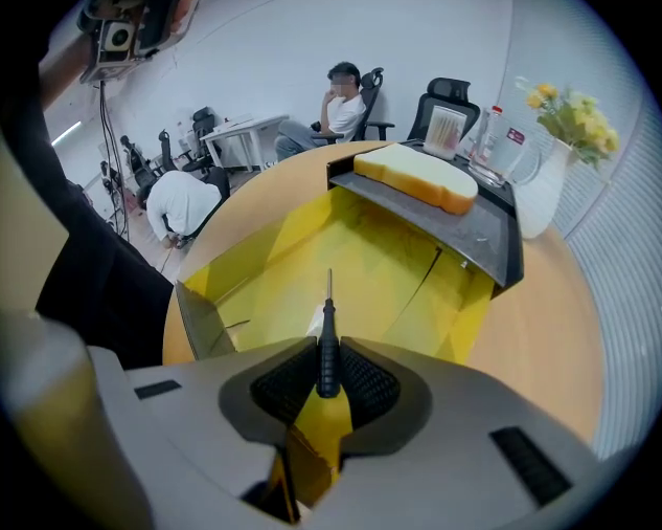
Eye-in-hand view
Distance from the thin black screwdriver near (328, 337) to the black tray near (456, 233) (centimetres)?
13.9
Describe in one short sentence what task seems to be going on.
A gripper is holding a screwdriver at an open yellow box, perhaps picking it up or putting it in.
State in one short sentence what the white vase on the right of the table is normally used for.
It is normally used for holding and displaying flowers.
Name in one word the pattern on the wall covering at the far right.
Striped
